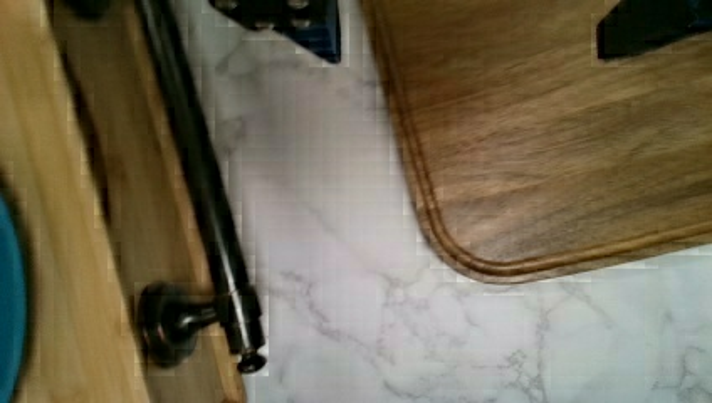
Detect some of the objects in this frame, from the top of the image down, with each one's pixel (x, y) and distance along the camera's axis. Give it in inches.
1. wooden cutting board: [528, 155]; 14.0 in
2. blue plate: [12, 277]; 9.6 in

